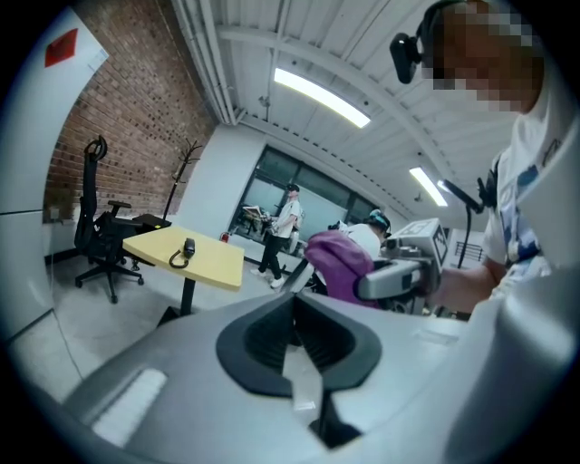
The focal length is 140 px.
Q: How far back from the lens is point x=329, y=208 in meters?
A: 3.32 m
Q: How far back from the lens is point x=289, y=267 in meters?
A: 3.14 m
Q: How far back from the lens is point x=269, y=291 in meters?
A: 2.02 m
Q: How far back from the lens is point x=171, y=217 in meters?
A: 2.17 m
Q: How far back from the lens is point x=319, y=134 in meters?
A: 2.19 m
